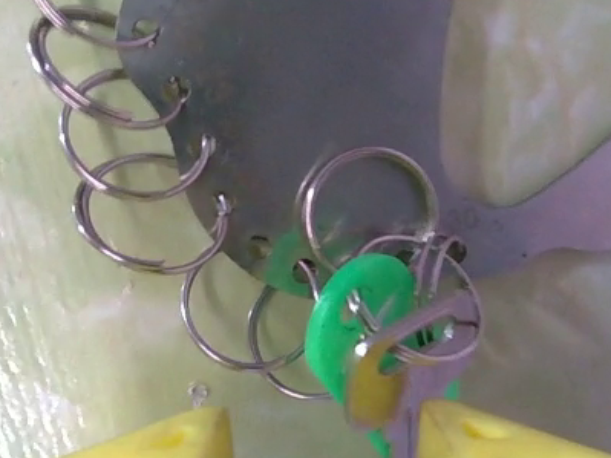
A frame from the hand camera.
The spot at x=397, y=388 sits 8.8 cm from the camera.
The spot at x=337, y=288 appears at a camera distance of 8.5 cm.
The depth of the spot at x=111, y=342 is 10.3 cm.
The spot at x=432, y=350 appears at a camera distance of 9.1 cm.
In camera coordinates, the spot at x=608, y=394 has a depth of 12.2 cm.
